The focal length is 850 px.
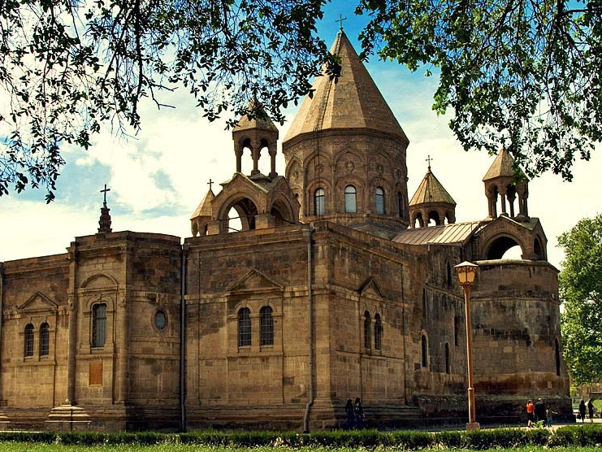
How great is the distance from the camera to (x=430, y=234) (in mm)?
42152

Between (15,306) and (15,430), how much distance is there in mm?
4904

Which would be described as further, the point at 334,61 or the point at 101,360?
the point at 101,360

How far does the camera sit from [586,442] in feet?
69.5

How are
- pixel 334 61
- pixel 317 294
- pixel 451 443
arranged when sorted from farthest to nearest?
pixel 317 294
pixel 451 443
pixel 334 61

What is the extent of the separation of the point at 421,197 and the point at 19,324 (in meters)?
22.0

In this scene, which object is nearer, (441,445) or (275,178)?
(441,445)

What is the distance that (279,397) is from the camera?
28.4 meters

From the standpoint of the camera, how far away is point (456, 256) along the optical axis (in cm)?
3973

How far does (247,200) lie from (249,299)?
17.6 ft

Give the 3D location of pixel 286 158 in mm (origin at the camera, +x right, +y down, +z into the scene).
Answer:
(-728, -3333, 42119)

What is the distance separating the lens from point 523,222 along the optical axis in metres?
41.5

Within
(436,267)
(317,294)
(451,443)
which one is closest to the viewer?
(451,443)

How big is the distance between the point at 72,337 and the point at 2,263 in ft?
21.1

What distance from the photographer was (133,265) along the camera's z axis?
1181 inches

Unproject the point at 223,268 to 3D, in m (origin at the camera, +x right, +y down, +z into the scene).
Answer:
(-2.77, 1.53, 30.41)

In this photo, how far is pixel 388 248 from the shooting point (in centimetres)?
3307

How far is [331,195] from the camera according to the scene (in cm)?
4041

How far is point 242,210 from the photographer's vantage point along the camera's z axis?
34.2 m

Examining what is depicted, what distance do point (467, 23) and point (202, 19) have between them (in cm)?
459

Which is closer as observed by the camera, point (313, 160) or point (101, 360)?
point (101, 360)

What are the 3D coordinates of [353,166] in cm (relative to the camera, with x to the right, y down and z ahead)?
(250, -283, 4024)

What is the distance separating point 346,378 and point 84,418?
909 centimetres
